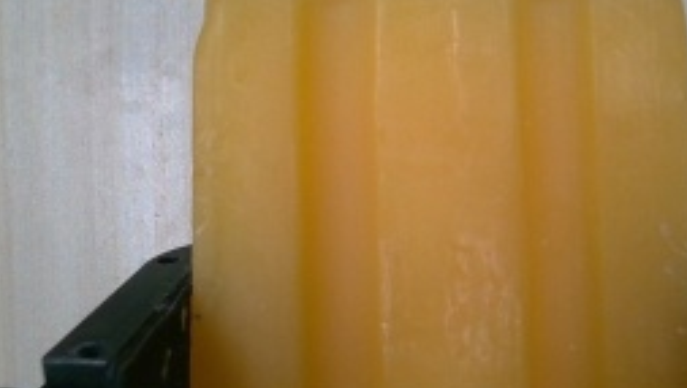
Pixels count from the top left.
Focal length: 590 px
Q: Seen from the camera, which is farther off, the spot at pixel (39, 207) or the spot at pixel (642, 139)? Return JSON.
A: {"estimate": "spot at pixel (39, 207)"}
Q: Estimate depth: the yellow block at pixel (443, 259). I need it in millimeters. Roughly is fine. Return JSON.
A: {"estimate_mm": 72}
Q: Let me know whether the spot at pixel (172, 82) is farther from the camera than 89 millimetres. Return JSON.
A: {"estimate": true}
